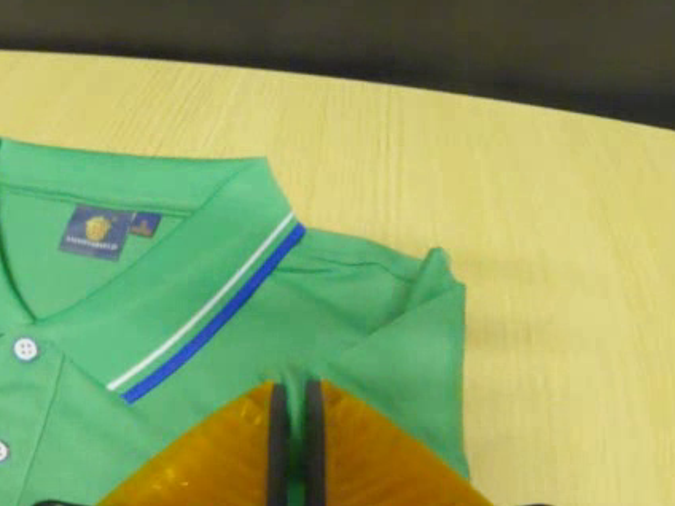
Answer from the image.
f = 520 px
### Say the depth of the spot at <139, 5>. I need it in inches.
About 10.0 inches.

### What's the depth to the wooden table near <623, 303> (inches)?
About 8.2 inches.

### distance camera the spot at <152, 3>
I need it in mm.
About 255 millimeters.

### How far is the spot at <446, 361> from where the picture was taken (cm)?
About 16.9 centimeters.

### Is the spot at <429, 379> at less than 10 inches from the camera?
Yes.

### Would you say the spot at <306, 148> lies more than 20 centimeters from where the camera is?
Yes.

